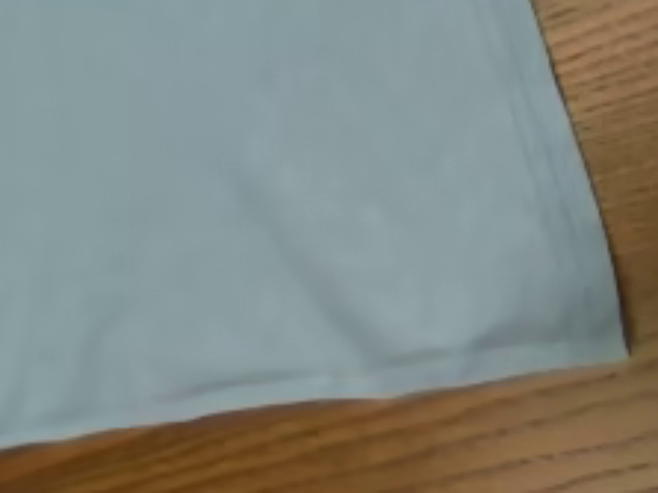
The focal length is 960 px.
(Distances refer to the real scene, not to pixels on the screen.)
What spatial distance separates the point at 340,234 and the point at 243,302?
4.4 cm

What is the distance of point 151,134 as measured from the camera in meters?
0.330

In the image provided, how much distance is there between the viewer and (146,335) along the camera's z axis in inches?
13.69

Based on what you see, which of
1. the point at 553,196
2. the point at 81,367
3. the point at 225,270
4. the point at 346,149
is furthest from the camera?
the point at 81,367

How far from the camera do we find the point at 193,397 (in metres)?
0.346

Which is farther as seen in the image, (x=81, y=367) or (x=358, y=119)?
(x=81, y=367)

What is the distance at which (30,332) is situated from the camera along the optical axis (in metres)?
0.366

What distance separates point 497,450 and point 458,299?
2.02 inches

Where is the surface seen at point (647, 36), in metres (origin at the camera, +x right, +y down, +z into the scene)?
(0.090, -0.059, 0.268)

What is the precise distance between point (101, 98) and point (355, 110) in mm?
94

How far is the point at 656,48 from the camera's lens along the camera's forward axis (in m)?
0.268

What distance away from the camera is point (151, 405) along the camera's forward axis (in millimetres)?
354

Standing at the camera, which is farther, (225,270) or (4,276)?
(4,276)

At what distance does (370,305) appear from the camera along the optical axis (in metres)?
0.313

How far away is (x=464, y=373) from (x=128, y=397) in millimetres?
129

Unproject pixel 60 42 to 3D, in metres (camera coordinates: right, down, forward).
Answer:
(-0.096, -0.072, 0.335)

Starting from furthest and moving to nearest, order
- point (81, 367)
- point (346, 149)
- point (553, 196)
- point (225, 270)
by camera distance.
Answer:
1. point (81, 367)
2. point (225, 270)
3. point (346, 149)
4. point (553, 196)

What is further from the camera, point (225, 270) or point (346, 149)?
point (225, 270)

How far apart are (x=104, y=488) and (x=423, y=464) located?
0.422 ft

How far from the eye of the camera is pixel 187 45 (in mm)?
318

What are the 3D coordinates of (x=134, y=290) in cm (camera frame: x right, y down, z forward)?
(-7.0, 1.6, 34.6)

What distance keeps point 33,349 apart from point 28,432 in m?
0.035

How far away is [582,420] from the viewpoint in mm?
299
